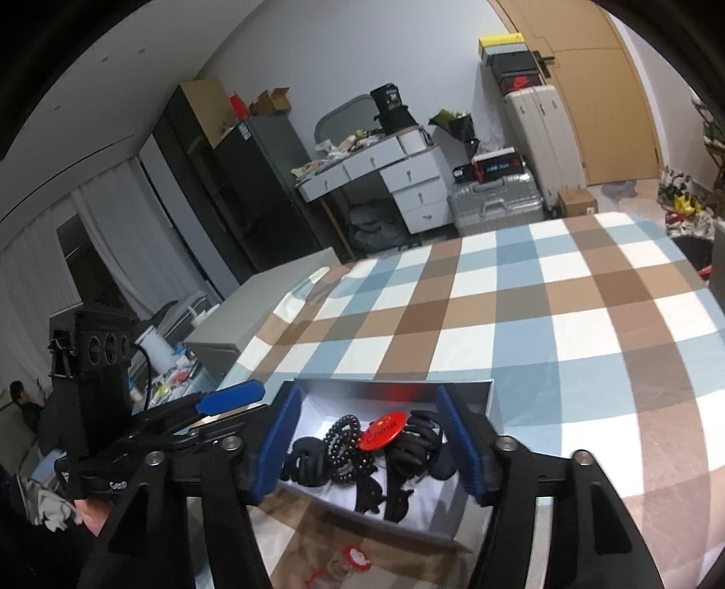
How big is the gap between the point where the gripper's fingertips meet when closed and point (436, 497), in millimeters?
107

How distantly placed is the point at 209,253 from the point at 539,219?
3027 mm

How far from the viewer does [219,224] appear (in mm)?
2373

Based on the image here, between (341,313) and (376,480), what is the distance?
311 millimetres

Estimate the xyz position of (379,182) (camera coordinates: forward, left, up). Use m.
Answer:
(1.980, -0.069, 1.018)

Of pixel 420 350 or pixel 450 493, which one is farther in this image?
pixel 420 350

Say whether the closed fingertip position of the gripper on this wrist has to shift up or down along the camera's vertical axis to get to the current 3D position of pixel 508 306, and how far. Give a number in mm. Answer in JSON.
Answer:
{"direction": "up", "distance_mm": 46}

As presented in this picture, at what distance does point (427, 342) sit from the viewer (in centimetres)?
30.9

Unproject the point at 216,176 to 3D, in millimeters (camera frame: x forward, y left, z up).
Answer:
(2027, 1386, 1257)

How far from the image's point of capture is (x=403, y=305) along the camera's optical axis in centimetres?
39.8

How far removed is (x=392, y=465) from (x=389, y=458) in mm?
15

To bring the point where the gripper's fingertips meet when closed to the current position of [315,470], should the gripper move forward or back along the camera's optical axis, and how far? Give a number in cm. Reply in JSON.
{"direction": "forward", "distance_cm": 5.1}

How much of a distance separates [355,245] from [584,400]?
1977mm

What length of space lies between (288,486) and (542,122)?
1624mm

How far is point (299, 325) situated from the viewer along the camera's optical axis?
507 mm

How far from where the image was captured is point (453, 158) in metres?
1.640

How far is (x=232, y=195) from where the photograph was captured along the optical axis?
6.949 ft

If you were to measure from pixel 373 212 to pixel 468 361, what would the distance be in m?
1.848

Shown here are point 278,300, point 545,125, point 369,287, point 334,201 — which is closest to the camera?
point 369,287

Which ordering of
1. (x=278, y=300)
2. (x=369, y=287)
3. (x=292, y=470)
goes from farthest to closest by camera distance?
(x=278, y=300) → (x=369, y=287) → (x=292, y=470)

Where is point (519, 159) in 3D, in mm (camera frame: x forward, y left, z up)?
(1015, -695, 720)

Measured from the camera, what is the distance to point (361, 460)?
0.196 m

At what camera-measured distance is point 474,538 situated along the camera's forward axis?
113 millimetres

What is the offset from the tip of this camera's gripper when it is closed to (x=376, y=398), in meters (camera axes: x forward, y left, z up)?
(0.085, -0.004, -0.029)

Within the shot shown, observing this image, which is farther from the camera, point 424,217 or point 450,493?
point 424,217

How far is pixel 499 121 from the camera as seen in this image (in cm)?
139.8

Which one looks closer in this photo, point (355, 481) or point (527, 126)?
point (355, 481)
